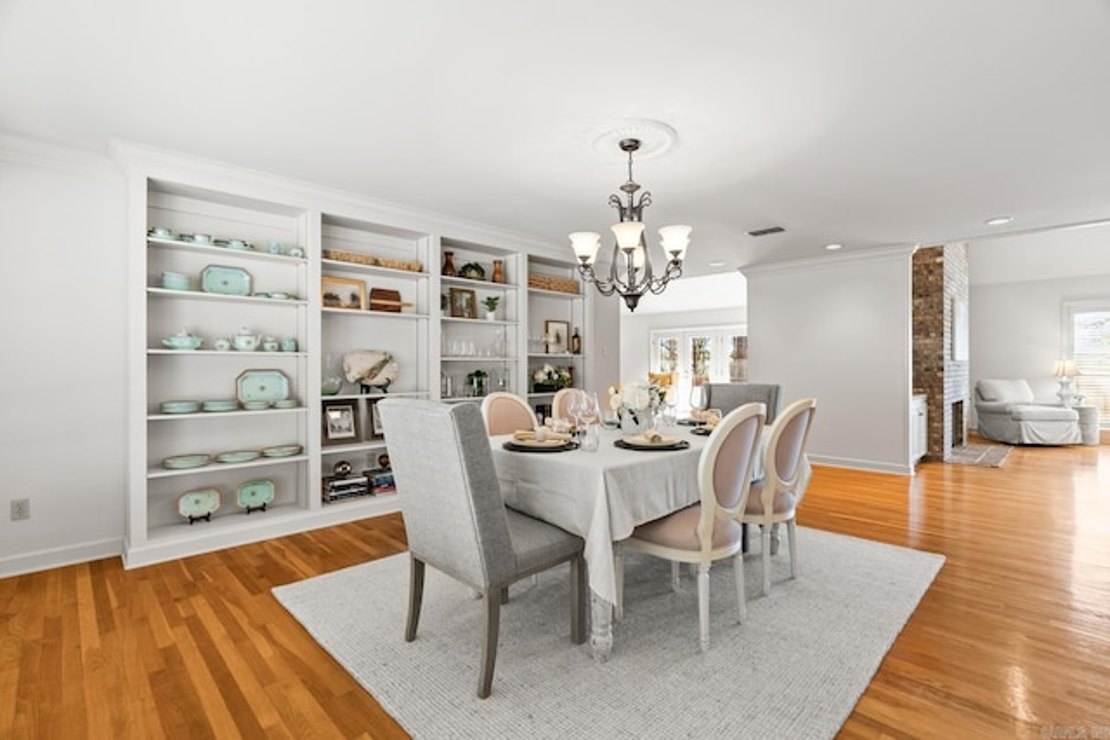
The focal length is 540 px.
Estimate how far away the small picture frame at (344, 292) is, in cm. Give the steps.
Edges: (321, 292), (366, 292)
Actual span ≈ 33.8 cm
Span in pixels = 366 − 321 = 45 px
Depth = focal length × actual span / span in pixels = 540 × 33.8 / 45 = 405.6 cm
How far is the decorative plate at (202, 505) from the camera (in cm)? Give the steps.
Edges: (177, 504), (221, 504)
Actual span ≈ 27.5 cm
Span in pixels = 221 − 177 = 44 px
Depth = focal length × actual span / span in pixels = 540 × 27.5 / 44 = 337.5 cm
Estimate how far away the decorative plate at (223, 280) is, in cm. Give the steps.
Edges: (200, 278), (253, 283)
Actual span ≈ 34.5 cm
Span in pixels = √((253 − 200)² + (283 − 278)²) = 53 px
Depth = focal length × actual span / span in pixels = 540 × 34.5 / 53 = 351.5 cm
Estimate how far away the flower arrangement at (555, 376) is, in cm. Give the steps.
Edges: (530, 378), (574, 378)
Actual span ≈ 41.8 cm
Span in pixels = 574 − 530 = 44 px
Depth = focal length × actual span / span in pixels = 540 × 41.8 / 44 = 513.0 cm
